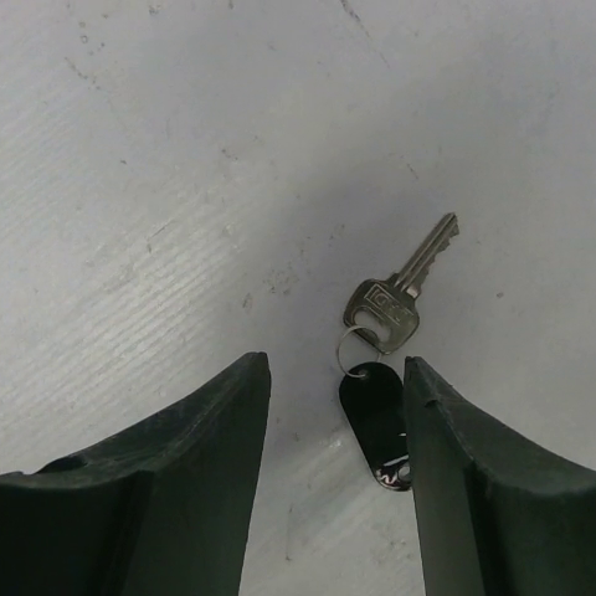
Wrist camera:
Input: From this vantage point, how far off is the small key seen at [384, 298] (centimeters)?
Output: 18.1
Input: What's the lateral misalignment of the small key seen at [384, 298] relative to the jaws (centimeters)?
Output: right by 1.5
